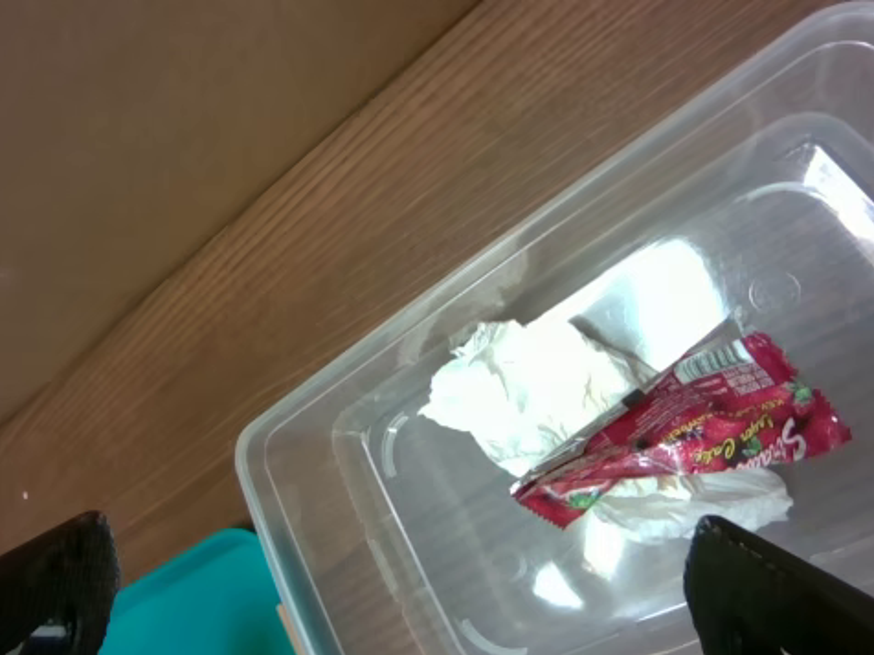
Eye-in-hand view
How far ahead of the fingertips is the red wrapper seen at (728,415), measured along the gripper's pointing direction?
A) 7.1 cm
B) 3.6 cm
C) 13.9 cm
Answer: C)
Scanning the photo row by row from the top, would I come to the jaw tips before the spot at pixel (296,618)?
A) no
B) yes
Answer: B)
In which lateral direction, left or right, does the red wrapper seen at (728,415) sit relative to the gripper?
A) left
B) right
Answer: B)
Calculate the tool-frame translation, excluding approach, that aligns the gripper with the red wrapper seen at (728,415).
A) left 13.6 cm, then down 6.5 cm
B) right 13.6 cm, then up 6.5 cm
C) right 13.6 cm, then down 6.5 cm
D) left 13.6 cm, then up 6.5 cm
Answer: C)
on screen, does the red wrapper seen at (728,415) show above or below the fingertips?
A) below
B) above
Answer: B)
